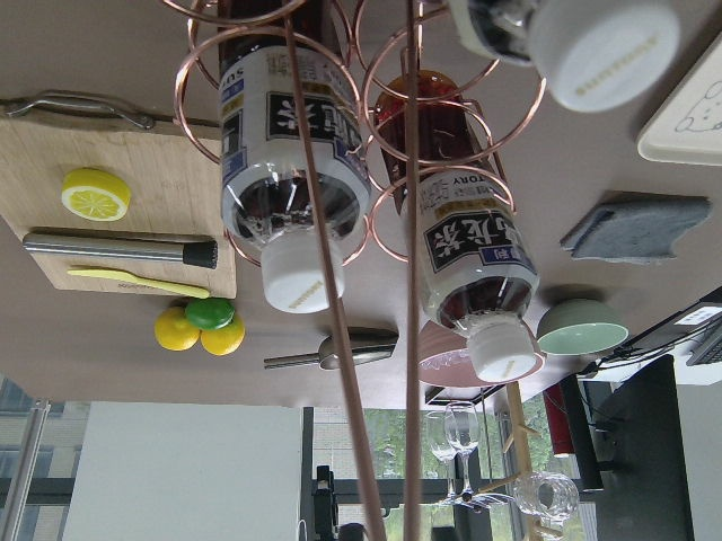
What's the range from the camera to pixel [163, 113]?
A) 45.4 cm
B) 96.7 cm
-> A)
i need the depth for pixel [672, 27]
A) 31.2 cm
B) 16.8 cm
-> B)
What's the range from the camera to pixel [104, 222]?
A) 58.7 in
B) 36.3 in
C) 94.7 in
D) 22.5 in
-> D)
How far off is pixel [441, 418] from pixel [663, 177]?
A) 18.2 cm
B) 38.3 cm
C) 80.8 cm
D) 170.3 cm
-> C)
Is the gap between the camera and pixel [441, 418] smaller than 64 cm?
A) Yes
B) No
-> B)
